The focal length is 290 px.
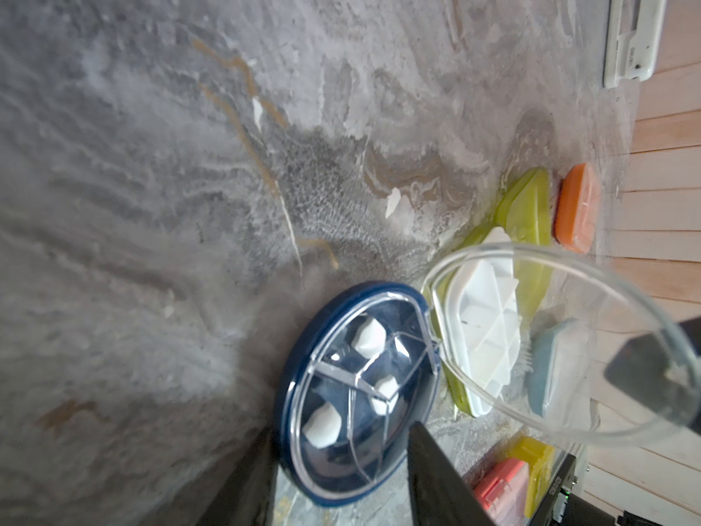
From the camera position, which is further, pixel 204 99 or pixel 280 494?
pixel 280 494

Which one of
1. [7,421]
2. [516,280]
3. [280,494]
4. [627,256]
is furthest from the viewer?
[627,256]

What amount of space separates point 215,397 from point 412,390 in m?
0.076

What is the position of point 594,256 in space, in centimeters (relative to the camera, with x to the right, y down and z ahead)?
(34.4, -0.9, 42.4)

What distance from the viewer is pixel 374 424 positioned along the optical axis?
110 mm

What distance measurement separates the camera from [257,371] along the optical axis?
0.089m

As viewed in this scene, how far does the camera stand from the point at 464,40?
0.475 ft

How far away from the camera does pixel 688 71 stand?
52.7 cm

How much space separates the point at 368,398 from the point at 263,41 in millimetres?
111

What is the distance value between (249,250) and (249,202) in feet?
0.042

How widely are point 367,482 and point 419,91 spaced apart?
0.146 metres

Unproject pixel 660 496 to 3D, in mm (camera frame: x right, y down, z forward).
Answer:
(603, 423, 577)

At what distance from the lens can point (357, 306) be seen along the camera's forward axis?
0.099m

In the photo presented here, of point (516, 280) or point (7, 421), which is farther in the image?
point (516, 280)

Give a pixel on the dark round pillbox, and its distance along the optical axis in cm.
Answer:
[352, 400], 10.5 cm

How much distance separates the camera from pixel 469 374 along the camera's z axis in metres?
0.157

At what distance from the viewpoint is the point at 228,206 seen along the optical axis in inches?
3.10

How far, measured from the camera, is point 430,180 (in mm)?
139
